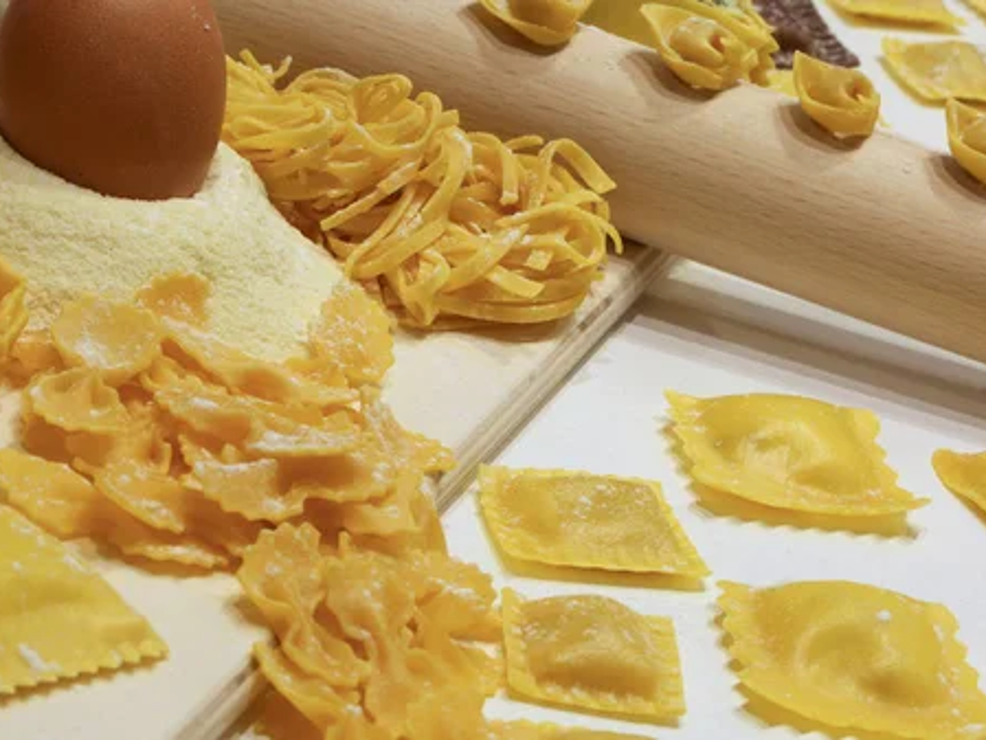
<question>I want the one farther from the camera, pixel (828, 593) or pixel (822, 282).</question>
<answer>The more distant is pixel (822, 282).</answer>
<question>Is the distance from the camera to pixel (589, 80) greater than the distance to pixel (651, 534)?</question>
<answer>Yep</answer>
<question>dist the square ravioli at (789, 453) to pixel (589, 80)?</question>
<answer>They're about 11.6 cm apart.</answer>
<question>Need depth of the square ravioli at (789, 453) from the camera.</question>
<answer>53.5 cm from the camera.</answer>
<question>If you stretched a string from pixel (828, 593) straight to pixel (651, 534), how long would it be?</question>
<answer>~3.9 cm</answer>
